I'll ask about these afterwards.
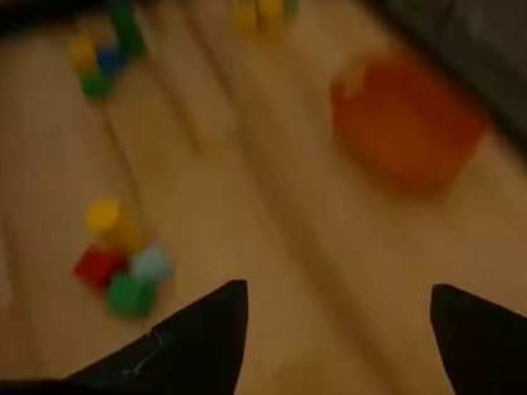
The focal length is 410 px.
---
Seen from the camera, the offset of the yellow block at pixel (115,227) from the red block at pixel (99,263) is 2 centimeters to the right, 3 centimeters up and 1 centimeter back.
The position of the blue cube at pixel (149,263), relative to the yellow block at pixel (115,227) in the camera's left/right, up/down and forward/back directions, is 2 centimeters to the right, 3 centimeters down and 2 centimeters forward.
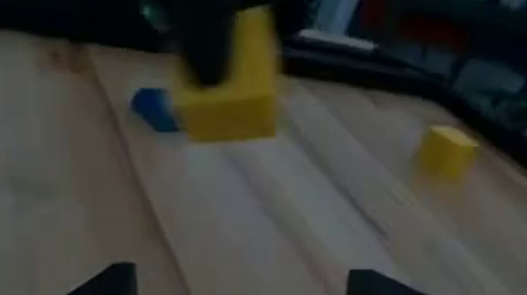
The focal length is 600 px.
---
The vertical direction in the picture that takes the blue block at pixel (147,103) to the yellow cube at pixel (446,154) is down.
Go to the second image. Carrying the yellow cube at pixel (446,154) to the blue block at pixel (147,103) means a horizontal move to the left in the frame.
